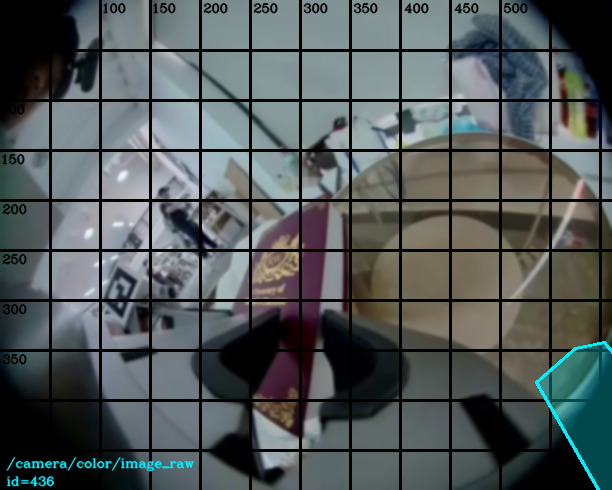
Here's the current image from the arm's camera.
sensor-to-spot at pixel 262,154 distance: 106 cm.
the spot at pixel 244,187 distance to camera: 160 cm.
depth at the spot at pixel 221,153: 123 cm.
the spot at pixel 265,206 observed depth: 169 cm.
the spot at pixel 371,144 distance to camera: 50 cm.
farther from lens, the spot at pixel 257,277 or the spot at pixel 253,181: The spot at pixel 253,181.
